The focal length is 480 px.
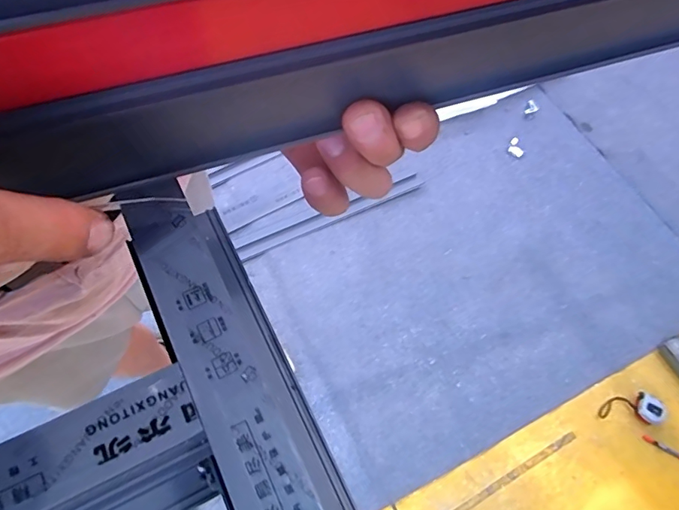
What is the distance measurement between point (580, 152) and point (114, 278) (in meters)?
1.639

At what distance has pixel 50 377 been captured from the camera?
57.6cm

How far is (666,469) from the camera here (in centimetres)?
117.8

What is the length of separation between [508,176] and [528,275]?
35.5cm

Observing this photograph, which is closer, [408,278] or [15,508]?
[15,508]

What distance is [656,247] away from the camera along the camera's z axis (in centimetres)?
145.8

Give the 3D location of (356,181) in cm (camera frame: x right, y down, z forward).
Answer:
(0.9, -3.9, 25.5)

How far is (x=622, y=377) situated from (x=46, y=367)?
52.15 inches

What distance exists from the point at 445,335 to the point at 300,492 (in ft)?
3.934

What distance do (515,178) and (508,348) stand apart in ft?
1.906

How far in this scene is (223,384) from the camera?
0.559 ft

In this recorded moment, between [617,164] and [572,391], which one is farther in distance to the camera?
[617,164]

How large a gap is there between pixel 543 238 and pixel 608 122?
2.181 feet

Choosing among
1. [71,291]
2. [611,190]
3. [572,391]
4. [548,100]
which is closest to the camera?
[71,291]

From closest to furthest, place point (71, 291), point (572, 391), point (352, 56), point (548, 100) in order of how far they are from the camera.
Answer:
point (352, 56), point (71, 291), point (572, 391), point (548, 100)

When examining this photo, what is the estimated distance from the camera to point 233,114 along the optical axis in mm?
185

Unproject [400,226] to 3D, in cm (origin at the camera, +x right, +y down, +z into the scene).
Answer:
(18.4, -8.7, 145.8)

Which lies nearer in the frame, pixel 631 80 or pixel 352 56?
pixel 352 56

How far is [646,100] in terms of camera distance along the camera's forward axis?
1.724 metres

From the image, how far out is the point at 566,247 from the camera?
1.442 metres

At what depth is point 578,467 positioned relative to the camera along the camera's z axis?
3.844ft

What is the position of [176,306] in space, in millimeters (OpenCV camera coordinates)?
(-62, 20, 181)

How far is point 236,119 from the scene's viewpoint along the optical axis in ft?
0.619
